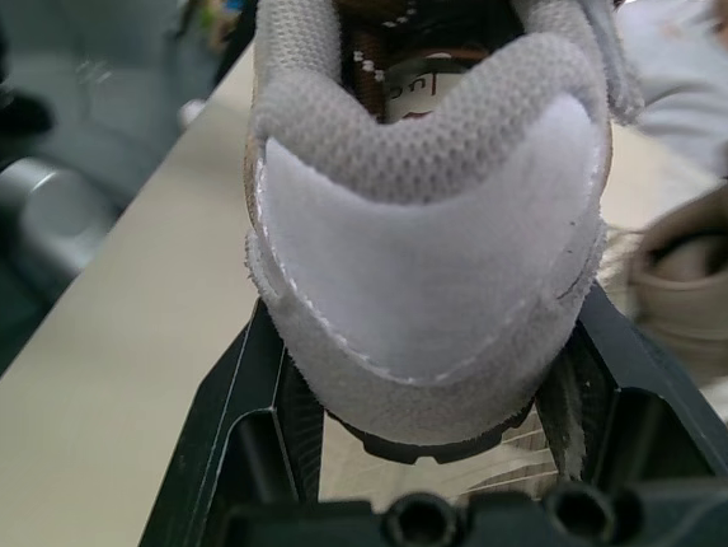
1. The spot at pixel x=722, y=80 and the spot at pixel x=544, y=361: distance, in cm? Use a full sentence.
A straight line from the spot at pixel x=722, y=80 to the spot at pixel x=544, y=361 would be 101.8 cm long.
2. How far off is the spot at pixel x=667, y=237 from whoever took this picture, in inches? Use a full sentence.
The distance from the camera to the spot at pixel x=667, y=237 is 9.3 in.
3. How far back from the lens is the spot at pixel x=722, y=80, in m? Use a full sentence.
The spot at pixel x=722, y=80 appears at a camera distance of 0.819 m.
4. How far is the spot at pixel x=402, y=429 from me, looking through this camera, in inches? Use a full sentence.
From the viewpoint of this photo, the spot at pixel x=402, y=429 is 2.6 in away.
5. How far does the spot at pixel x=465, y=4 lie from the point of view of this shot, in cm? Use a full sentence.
Measured from the camera, the spot at pixel x=465, y=4 is 6.8 cm away.
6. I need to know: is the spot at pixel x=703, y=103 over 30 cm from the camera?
Yes.
